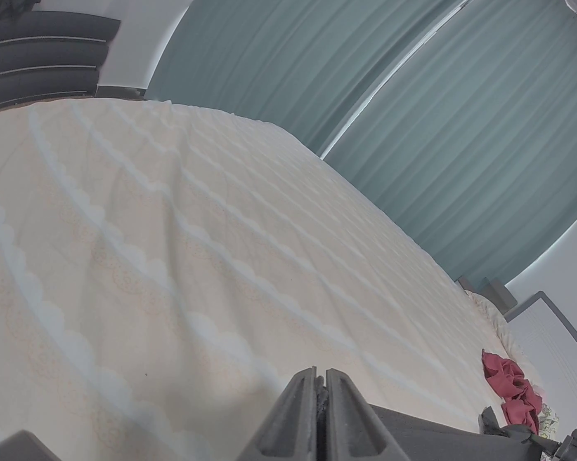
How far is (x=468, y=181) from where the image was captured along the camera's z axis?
1100mm

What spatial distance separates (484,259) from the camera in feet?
4.060

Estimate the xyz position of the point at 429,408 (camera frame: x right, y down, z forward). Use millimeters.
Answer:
(177, 226, 179)

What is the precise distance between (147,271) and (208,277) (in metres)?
0.051

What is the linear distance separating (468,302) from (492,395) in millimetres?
763

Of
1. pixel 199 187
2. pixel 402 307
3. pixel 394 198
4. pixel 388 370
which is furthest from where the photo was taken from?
pixel 394 198

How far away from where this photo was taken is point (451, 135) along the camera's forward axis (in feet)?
3.441

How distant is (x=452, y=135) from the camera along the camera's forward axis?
3.433 feet

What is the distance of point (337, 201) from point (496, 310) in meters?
1.247

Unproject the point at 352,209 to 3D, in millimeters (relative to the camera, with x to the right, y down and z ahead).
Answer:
(197, -68, 656)

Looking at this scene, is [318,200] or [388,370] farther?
[318,200]

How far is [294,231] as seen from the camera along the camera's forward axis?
1.073 ft

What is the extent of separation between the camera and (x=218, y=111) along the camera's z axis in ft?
2.070

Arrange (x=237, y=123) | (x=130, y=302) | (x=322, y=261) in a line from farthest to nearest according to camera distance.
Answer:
(x=237, y=123)
(x=322, y=261)
(x=130, y=302)

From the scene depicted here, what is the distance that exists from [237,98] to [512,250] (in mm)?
2328

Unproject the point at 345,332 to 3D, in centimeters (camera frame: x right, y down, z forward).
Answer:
(6.3, 11.4, 21.8)

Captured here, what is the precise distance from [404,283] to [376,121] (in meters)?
1.101

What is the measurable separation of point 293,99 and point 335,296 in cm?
136.3

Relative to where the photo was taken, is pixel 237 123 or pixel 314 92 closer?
pixel 237 123

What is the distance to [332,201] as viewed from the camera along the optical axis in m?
0.585

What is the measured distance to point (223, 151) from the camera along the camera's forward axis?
1.364ft

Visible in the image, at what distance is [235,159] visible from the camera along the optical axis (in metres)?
0.415

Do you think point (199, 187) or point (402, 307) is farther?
point (402, 307)
